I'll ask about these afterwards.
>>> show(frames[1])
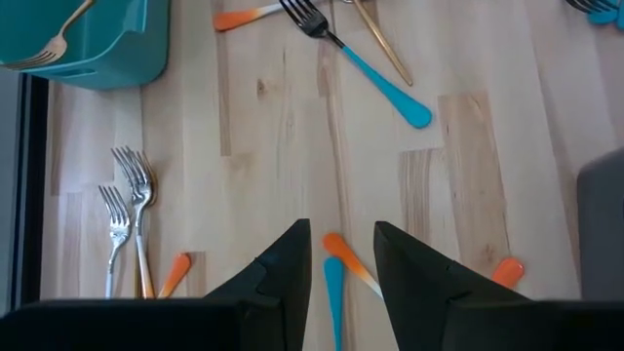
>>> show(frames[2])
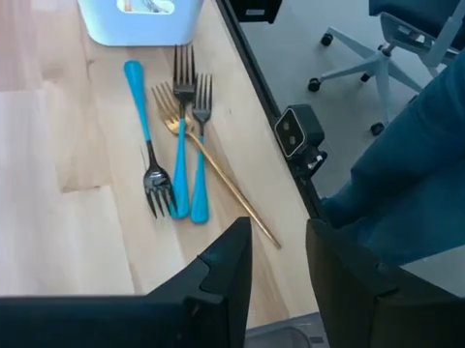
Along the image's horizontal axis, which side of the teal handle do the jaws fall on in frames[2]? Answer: Right.
